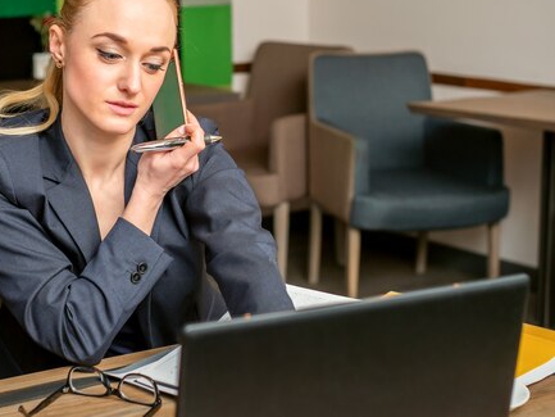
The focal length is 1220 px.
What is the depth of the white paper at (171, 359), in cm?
173.3
